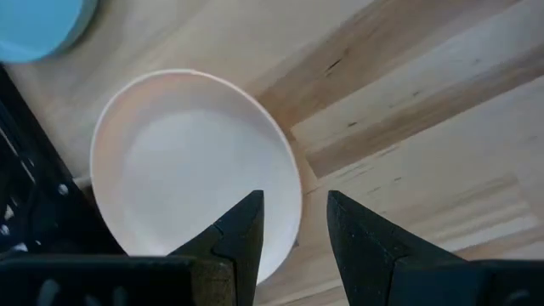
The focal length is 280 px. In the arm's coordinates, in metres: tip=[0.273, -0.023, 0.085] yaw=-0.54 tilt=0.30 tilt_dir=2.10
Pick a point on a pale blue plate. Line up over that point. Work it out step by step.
Pale blue plate: pixel (42, 24)
Spot straight below the gripper: (323, 154)
Offset right in the picture: about -0.243 m
Offset up in the picture: about 0.105 m
Picture right, in the arm's axes = (cos(yaw), sin(yaw)) = (cos(-0.54), sin(-0.54)) = (0.858, -0.514)
Picture up, in the arm's axes = (-sin(yaw), cos(yaw)) = (0.514, 0.858)
Move = offset right * picture right + offset up * picture up = -0.243 * (0.858, -0.514) + 0.105 * (0.514, 0.858) = (-0.155, 0.215) m
New position = tip + move = (0.273, -0.023) + (-0.155, 0.215) = (0.118, 0.192) m
Distance to move = sqrt((-0.155)^2 + 0.215^2) = 0.265 m
Lined up before the move (within 0.02 m)? 0.265 >= 0.02, so no
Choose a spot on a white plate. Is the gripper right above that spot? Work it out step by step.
White plate: pixel (191, 149)
Spot straight below the gripper: (323, 154)
Offset right in the picture: about -0.110 m
Offset up in the picture: about -0.001 m
Picture right, in the arm's axes = (cos(yaw), sin(yaw)) = (cos(-0.54), sin(-0.54)) = (0.858, -0.514)
Picture up, in the arm's axes = (-sin(yaw), cos(yaw)) = (0.514, 0.858)
Move = offset right * picture right + offset up * picture up = -0.110 * (0.858, -0.514) + (-0.001) * (0.514, 0.858) = (-0.095, 0.056) m
New position = tip + move = (0.273, -0.023) + (-0.095, 0.056) = (0.178, 0.033) m
Distance to move = sqrt((-0.095)^2 + 0.056^2) = 0.110 m
Lined up (within 0.02 m)? 0.110 >= 0.02, so no
